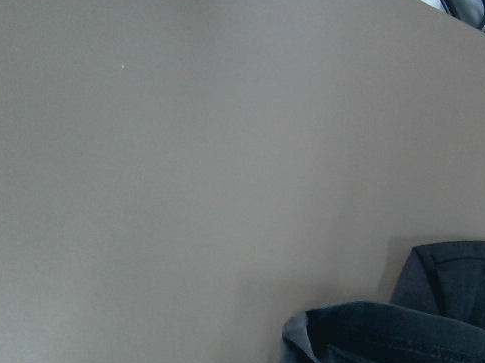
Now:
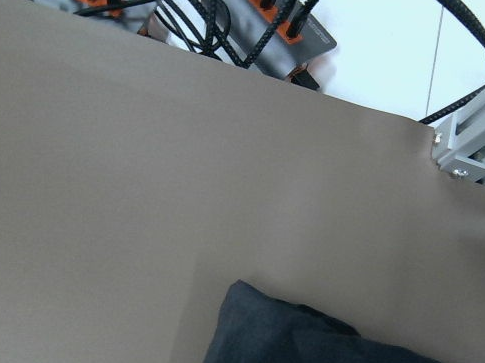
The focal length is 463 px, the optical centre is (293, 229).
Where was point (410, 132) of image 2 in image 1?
out of view
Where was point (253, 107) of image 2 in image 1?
out of view
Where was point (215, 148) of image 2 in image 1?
out of view
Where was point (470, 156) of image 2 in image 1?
out of view
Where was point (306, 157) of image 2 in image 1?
out of view
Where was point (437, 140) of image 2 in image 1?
out of view
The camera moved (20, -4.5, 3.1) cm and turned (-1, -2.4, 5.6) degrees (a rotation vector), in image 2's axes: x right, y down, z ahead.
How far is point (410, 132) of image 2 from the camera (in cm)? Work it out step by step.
In image 1: out of view, so can't triangulate
Depth ≈ 29.9 cm
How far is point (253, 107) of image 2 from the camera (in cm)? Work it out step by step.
In image 1: out of view, so can't triangulate
Depth ≈ 28.4 cm
